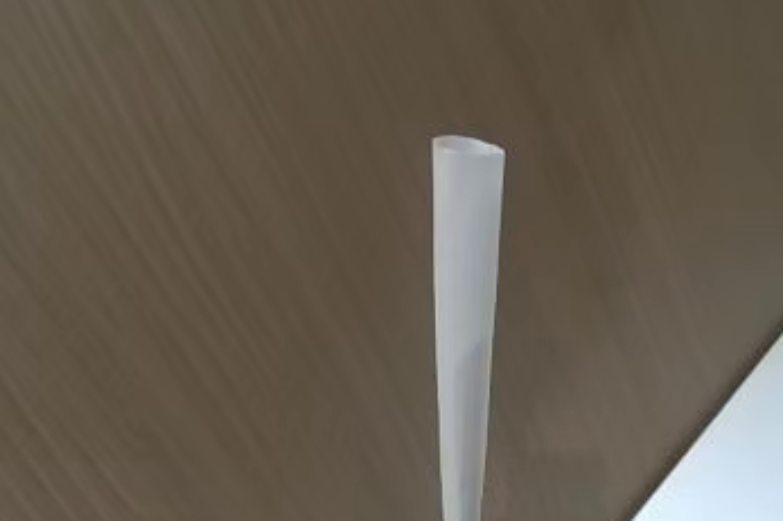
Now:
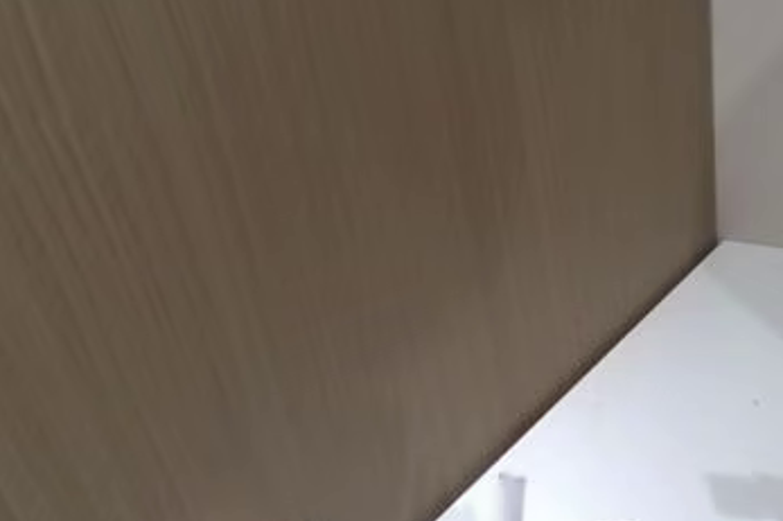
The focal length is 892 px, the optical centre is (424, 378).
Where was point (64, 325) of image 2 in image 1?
[219, 427]
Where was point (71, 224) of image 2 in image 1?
[211, 337]
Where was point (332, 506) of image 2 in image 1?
out of view
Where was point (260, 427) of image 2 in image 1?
[411, 492]
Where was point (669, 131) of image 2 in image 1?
[782, 134]
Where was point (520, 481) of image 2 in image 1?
[681, 509]
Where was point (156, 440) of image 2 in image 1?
[316, 518]
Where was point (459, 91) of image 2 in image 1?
[551, 144]
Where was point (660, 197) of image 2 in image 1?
out of view
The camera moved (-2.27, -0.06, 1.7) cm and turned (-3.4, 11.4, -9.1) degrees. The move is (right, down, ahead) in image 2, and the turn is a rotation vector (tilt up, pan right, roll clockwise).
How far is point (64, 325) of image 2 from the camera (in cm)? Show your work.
In image 1: (219, 427)
Lens distortion: small
Corrected for the turn = (219, 427) rotated by (3.4, -11.4, 9.1) degrees = (20, 326)
Disparity in x = 20 - 64 = -44 px
Pixels from centre = 20 - 424 = -404 px
Depth = (focal length * move right - pixels from centre * move ahead) / disparity = (892 * (-2.27) - (-404) * 1.7) / (-44) = (-2024.84 - (-686.8)) / (-44) = -1338.04 / (-44) = 30.4 cm
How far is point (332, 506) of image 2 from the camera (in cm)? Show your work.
In image 1: out of view, so can't triangulate
Estimated depth ≈ 44.3 cm
